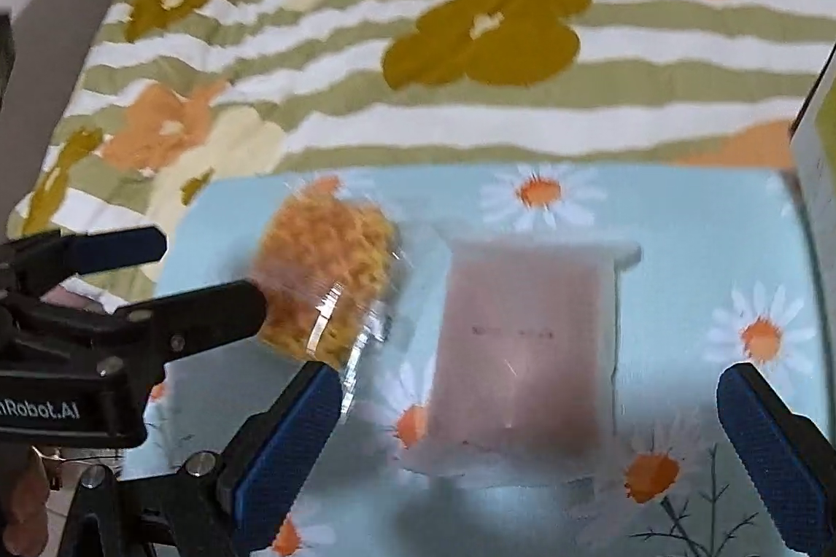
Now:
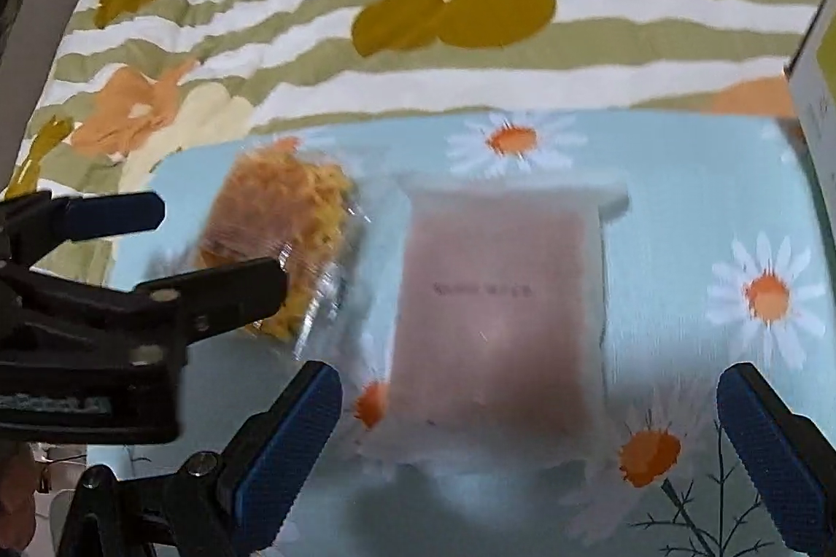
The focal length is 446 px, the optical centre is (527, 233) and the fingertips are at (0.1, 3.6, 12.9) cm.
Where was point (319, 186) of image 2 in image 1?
[366, 231]
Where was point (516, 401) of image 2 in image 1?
[537, 426]
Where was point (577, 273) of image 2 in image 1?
[594, 318]
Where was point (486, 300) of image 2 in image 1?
[515, 340]
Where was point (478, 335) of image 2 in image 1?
[507, 370]
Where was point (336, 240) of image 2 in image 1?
[382, 281]
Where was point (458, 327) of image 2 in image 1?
[490, 363]
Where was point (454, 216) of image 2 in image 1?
[489, 265]
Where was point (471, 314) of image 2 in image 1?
[502, 352]
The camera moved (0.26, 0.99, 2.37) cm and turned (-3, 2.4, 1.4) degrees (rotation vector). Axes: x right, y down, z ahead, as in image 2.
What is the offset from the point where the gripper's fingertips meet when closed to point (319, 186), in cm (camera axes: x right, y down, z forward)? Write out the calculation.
In image 1: (366, 231)
Lens distortion: too large to triangulate
Depth: about 16.5 cm
Right of the camera: about -8.3 cm
Down from the camera: about -1.9 cm
From the fingertips = (right, down, depth) - fingertips = (-8.3, -1.9, 16.5) - (0.1, 3.6, 12.9) = (-8.4, -5.5, 3.6) cm
Between the fingers? no
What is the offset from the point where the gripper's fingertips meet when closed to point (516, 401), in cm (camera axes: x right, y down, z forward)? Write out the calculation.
In image 1: (537, 426)
Lens distortion: small
Corrected for the turn = (537, 426) rotated by (3, -2.4, -1.4) degrees = (523, 399)
Parallax in x = 523 - 516 = 7 px, too small to triangulate
Depth: about 12.1 cm
Right of the camera: about -0.3 cm
Down from the camera: about 4.8 cm
From the fingertips = (right, down, depth) - fingertips = (-0.3, 4.8, 12.1) - (0.1, 3.6, 12.9) = (-0.4, 1.2, -0.8) cm
Between the fingers? yes
